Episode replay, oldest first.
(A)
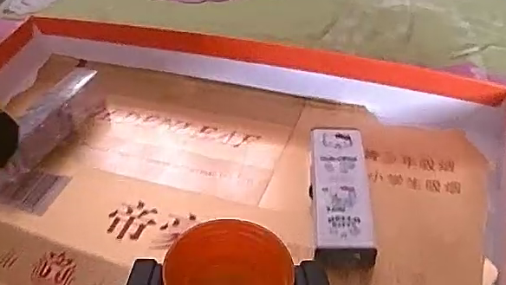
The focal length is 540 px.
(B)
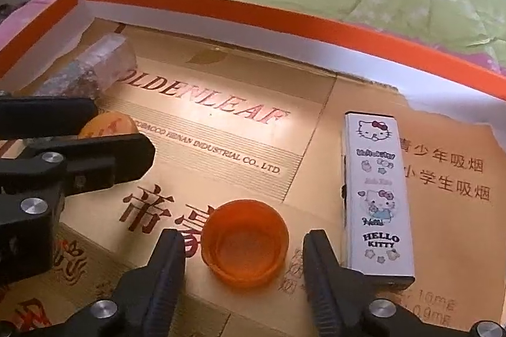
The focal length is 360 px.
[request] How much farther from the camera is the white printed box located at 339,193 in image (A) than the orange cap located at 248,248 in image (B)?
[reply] 9.3 cm.
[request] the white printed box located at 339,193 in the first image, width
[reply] 2.4 cm.
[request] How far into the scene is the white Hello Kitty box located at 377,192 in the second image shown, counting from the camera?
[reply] 13.0 cm.
